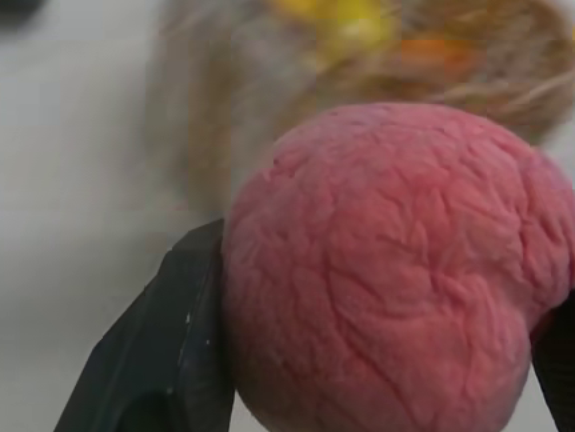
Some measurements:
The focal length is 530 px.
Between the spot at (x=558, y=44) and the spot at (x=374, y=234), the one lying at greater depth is the spot at (x=558, y=44).
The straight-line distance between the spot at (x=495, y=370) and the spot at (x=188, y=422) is 3.6 centimeters.
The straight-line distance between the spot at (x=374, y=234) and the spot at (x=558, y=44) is 25.2 centimeters.
